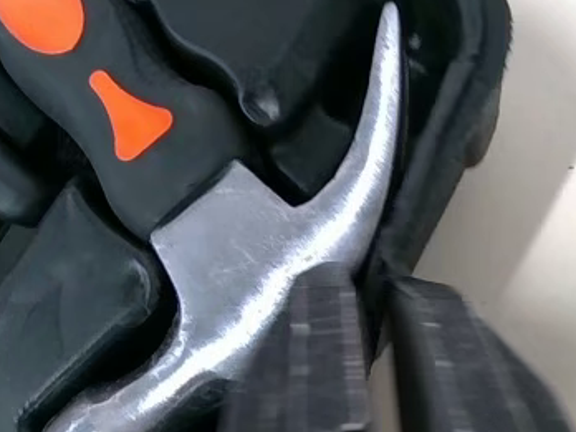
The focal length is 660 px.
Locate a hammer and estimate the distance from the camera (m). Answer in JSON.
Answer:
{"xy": [232, 250], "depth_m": 0.096}

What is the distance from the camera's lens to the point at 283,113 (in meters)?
0.105

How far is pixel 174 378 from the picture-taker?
92mm

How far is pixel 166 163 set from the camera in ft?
0.335

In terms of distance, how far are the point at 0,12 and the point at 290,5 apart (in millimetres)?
67

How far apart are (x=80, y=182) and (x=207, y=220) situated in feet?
0.081

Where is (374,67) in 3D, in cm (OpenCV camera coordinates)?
(1.3, -2.2, 10.1)

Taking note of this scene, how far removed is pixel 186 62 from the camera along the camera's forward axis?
11.3 centimetres

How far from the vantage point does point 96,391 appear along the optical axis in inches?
3.74

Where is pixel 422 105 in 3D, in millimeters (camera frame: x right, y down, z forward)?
(22, -18, 106)

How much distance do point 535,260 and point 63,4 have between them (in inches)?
4.07

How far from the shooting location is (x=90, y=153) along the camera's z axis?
0.107m

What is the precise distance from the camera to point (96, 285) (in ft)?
0.326

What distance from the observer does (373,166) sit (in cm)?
9.4

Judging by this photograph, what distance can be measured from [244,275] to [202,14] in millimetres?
47
